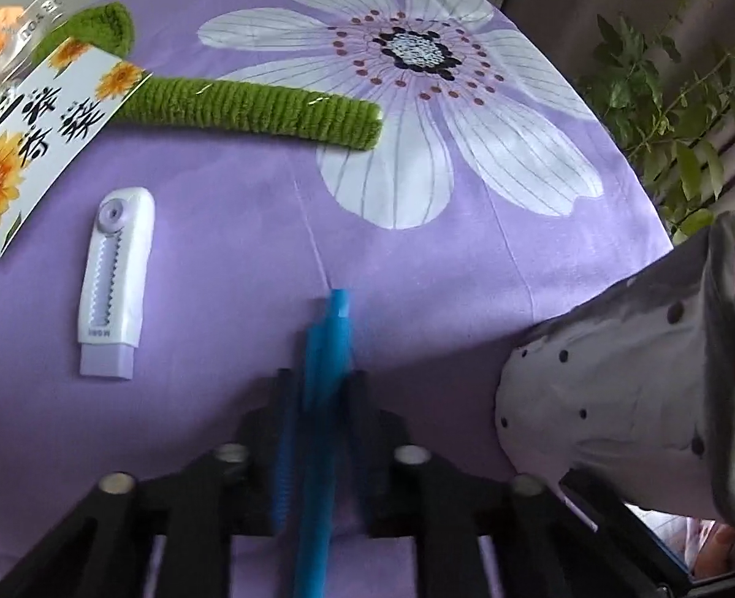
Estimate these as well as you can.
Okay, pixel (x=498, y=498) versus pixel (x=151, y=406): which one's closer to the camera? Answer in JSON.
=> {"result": "pixel (x=498, y=498)"}
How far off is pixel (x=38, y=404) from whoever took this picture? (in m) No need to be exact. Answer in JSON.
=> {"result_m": 0.11}
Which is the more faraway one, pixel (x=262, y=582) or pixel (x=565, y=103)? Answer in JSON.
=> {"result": "pixel (x=565, y=103)"}
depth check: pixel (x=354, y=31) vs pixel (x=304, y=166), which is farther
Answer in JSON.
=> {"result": "pixel (x=354, y=31)"}
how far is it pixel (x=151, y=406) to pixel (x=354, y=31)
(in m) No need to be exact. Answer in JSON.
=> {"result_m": 0.23}
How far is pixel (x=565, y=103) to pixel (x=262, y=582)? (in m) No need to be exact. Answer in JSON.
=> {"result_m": 0.30}
